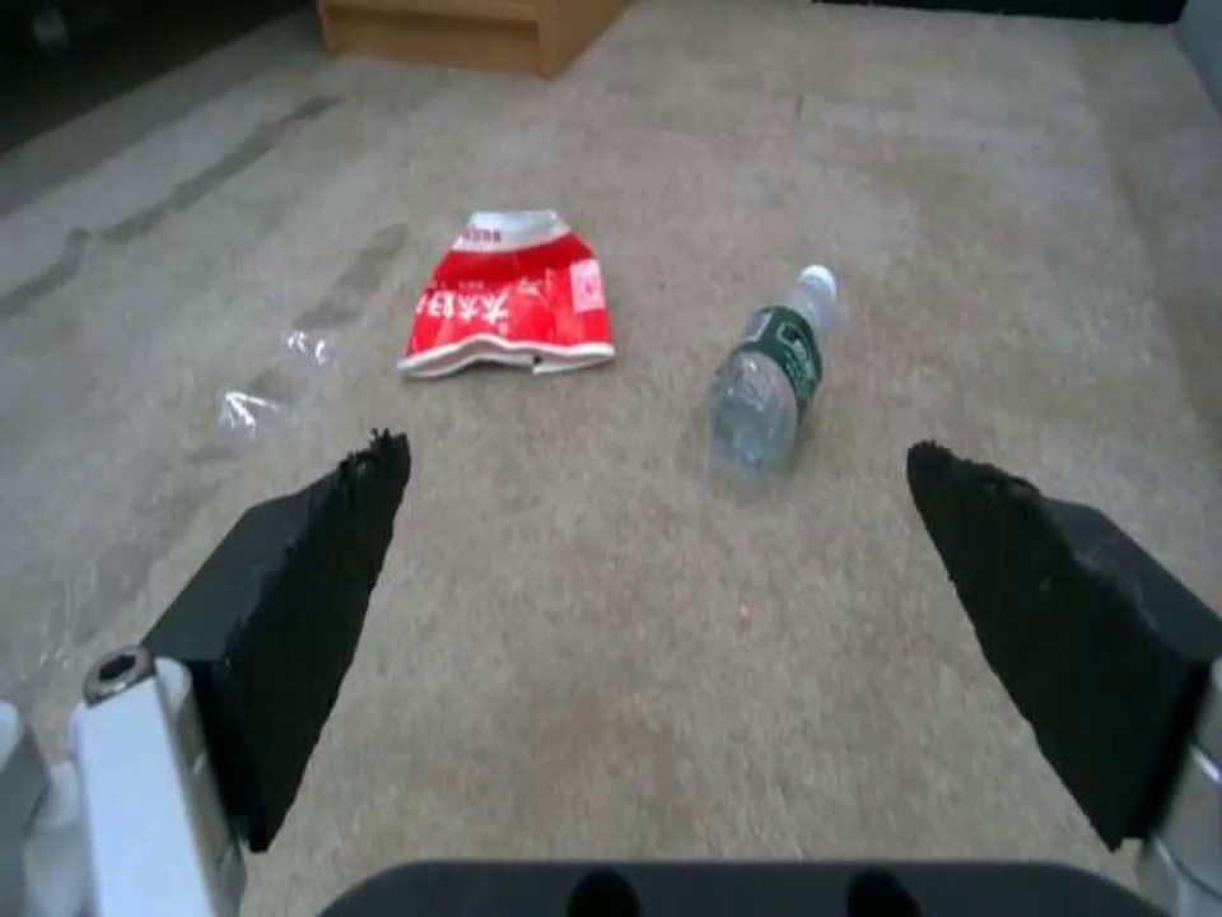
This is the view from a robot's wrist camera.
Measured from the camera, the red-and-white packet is 0.487 m away.
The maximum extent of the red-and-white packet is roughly 0.147 m.
